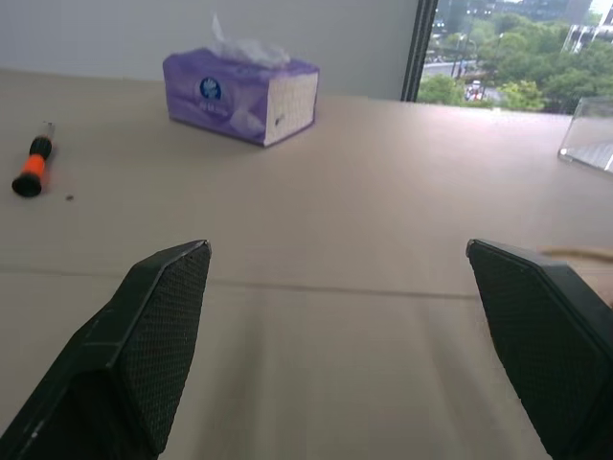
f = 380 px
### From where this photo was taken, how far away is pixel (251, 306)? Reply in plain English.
About 0.188 m.

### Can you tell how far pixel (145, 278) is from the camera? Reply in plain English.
The depth is 0.072 m.

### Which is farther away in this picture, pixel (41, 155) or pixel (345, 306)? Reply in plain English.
Pixel (41, 155) is farther.

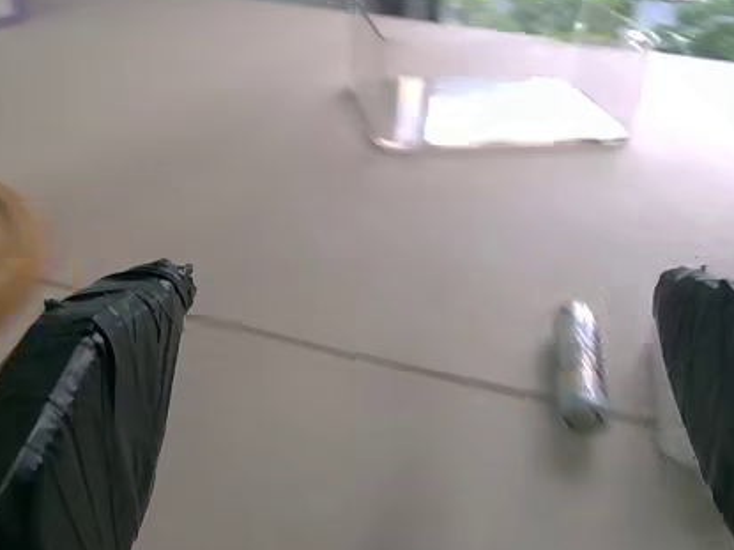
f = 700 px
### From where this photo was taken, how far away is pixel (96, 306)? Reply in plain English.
About 0.077 m.

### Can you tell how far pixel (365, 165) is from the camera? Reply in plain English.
The depth is 0.360 m.

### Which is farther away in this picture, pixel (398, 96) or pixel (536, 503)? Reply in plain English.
Pixel (398, 96) is farther.

